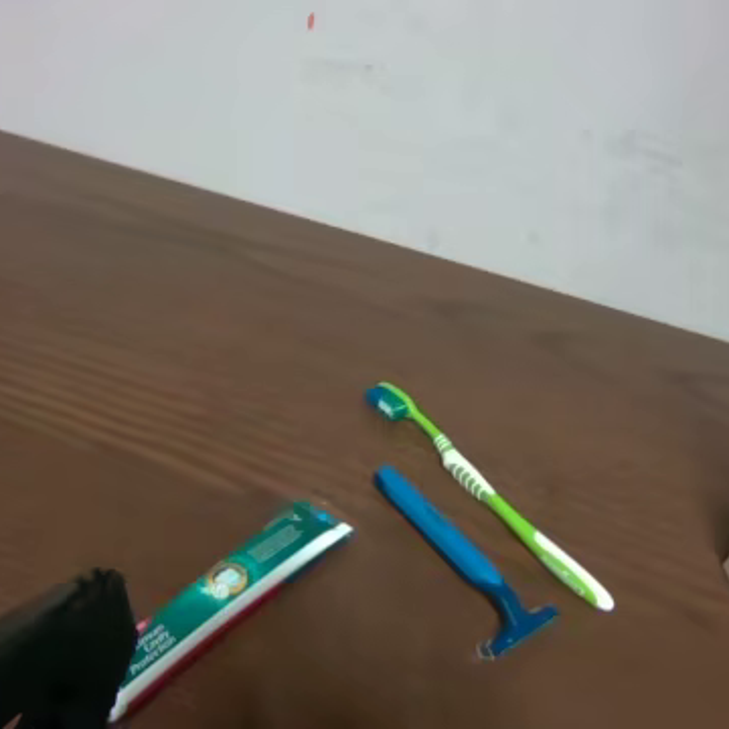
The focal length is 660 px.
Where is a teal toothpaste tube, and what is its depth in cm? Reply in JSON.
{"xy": [304, 533], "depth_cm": 29.5}
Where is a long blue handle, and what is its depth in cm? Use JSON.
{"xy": [466, 557], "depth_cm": 30.1}
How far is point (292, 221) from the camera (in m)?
0.606
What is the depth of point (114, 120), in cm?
59.8
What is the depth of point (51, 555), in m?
0.269
